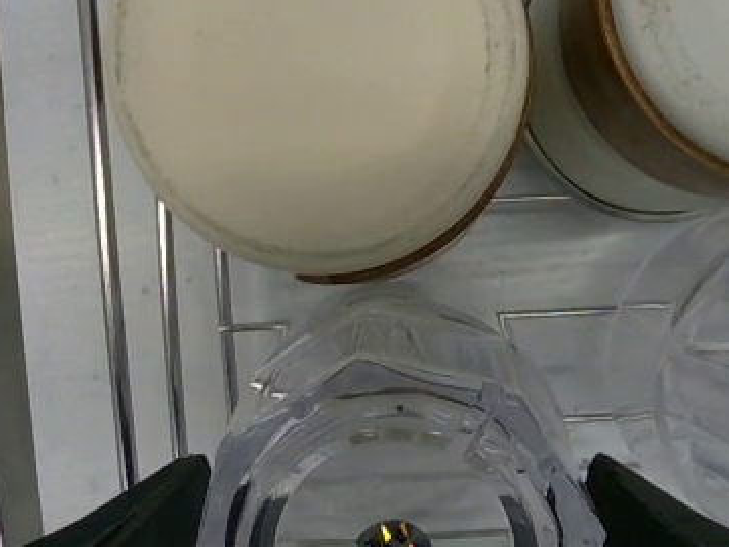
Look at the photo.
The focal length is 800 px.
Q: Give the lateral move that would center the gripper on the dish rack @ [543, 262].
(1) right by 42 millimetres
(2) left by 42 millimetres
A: 1
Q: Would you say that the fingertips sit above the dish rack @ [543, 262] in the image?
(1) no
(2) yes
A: 1
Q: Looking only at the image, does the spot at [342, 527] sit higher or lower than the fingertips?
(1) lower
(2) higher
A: 1
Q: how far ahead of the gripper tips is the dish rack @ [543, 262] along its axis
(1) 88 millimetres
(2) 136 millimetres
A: 1
